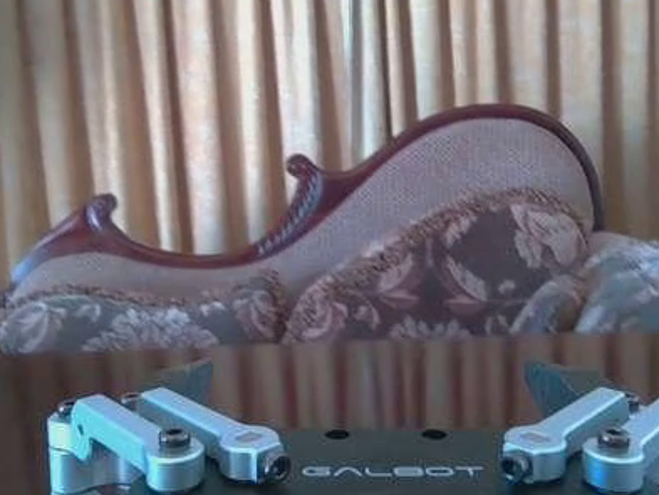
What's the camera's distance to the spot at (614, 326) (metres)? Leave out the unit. 1.006
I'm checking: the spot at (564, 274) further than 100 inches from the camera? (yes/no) no
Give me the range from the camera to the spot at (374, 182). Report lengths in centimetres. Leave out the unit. 178.8
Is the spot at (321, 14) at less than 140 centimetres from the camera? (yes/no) no
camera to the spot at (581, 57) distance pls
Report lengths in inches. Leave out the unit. 87.8
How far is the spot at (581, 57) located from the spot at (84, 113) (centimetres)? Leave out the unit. 177.3
